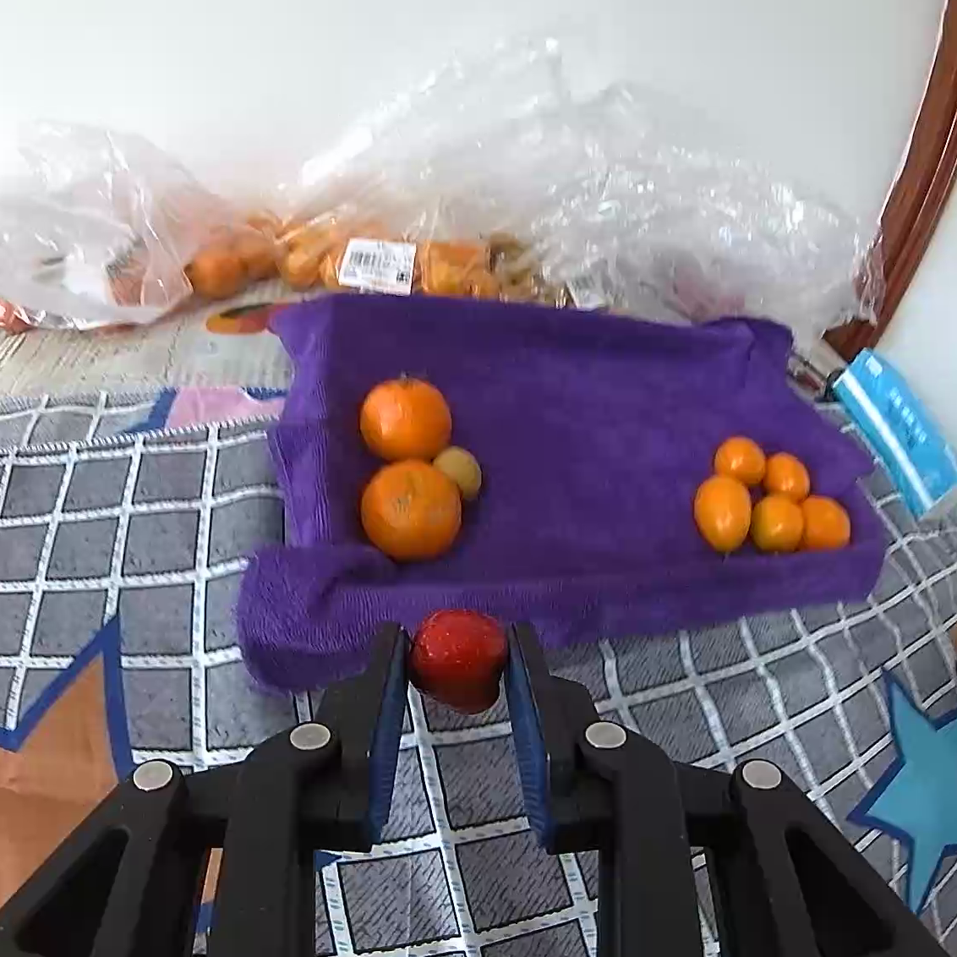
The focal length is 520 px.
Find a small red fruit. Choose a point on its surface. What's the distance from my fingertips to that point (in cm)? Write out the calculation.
Where the fingertips would meet: pixel (453, 641), depth ≈ 13.1 cm
Small red fruit: pixel (460, 656), depth ≈ 10.6 cm
Forward = object depth - fingertip depth = 10.6 - 13.1 = -2.5 cm
Right of the fingertips ≈ 0.1 cm
Down from the fingertips ≈ -0.3 cm
Straight-line distance = √(forward² + right² + down²) = √((-2.5)² + 0.1² + (-0.3)²) = 2.5 cm
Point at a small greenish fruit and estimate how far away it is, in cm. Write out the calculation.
Location: (460, 473)
Edge pixels: (443, 450), (480, 490)
Apparent span = √((480 - 443)² + (490 - 450)²) = 54 px
Real span ≈ 2.5 cm
Depth = focal length × real span / apparent span = 520 × 2.5 / 54 = 24.1 cm
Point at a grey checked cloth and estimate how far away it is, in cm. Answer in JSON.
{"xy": [41, 527], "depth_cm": 19.5}
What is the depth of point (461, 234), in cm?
35.5
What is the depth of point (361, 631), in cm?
16.4
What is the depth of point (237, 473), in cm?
23.2
